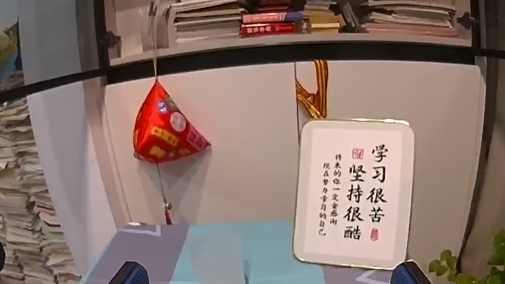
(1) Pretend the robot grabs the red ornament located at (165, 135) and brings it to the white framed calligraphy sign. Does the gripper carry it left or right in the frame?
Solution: right
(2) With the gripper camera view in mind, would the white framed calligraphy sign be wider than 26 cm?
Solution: no
